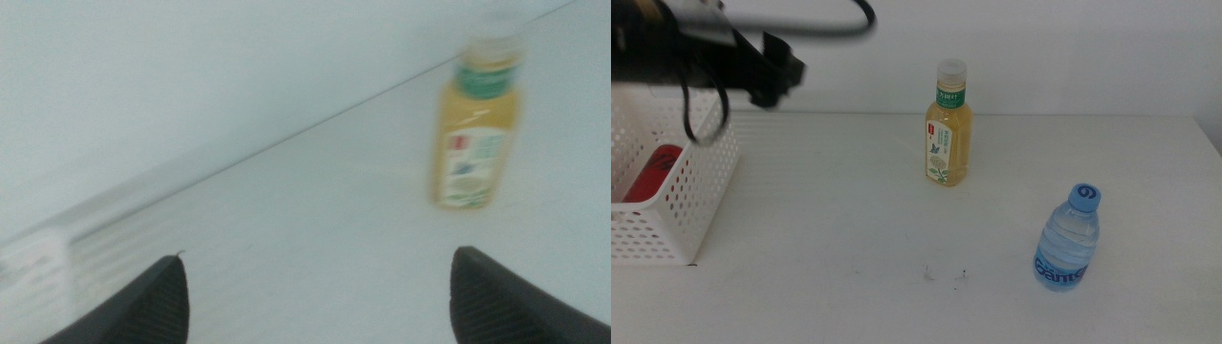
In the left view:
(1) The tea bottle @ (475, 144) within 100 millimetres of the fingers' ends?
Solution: nope
